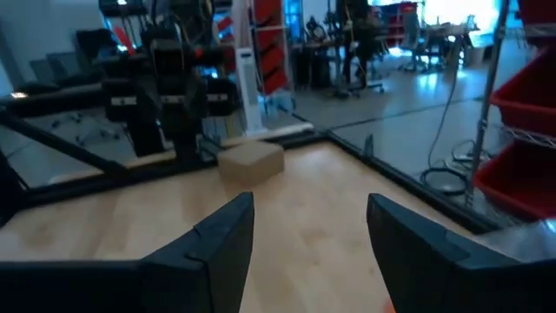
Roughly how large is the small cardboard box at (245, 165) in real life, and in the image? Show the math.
Physical size ≈ 14.7 cm
Edge pixels: (220, 174), (283, 152)
Size in the image = √((283 - 220)² + (174 - 152)²) = 67 px
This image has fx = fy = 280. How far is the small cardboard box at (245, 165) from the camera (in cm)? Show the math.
Distance = focal length · physical size / size in the image = 280 · 14.7 / 67 = 61.4 cm
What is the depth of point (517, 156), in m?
1.110
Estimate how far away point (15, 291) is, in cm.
3.7
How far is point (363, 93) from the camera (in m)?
4.424
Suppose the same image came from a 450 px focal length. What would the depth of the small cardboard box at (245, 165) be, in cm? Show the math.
Distance = focal length · physical size / size in the image = 450 · 14.7 / 67 = 98.7 cm
